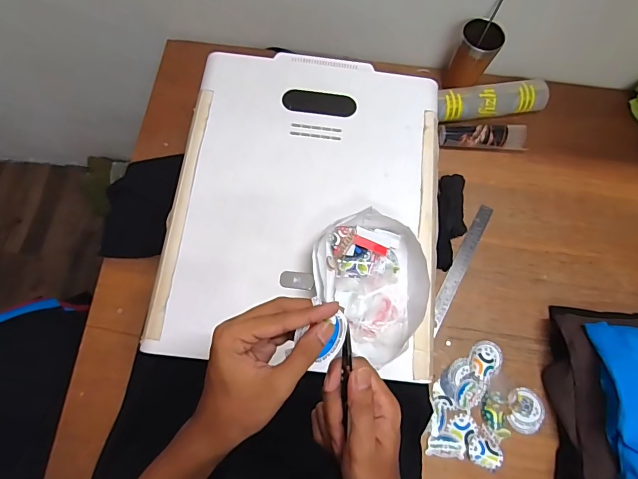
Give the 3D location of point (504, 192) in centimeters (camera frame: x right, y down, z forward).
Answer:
(38.1, -9.6, 81.4)

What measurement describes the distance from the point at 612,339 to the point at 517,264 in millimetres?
194

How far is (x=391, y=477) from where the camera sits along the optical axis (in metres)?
0.335

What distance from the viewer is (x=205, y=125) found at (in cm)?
63.2

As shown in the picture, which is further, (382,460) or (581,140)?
(581,140)

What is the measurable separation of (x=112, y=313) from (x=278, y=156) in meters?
0.400

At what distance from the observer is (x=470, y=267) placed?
76.1cm

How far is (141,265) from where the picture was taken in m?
0.711

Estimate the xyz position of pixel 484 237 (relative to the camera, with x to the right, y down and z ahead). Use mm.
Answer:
(327, -4, 785)

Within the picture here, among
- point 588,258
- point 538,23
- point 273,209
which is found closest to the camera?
point 273,209

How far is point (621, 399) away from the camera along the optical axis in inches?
23.35

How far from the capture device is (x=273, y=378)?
0.309 metres

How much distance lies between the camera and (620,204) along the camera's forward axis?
829 millimetres

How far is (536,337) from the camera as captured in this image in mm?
731

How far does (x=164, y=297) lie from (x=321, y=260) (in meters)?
0.225

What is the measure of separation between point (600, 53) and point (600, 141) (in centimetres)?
22.5

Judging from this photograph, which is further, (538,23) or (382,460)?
(538,23)

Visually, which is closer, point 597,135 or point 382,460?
point 382,460

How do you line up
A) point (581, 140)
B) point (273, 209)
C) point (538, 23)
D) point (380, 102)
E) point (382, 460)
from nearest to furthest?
1. point (382, 460)
2. point (273, 209)
3. point (380, 102)
4. point (581, 140)
5. point (538, 23)

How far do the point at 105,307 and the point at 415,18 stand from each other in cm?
110.7

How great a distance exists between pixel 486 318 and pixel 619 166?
47.4cm

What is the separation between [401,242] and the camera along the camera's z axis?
0.589 m

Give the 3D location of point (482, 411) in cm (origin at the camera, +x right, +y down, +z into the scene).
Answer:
(28.2, 29.8, 68.5)
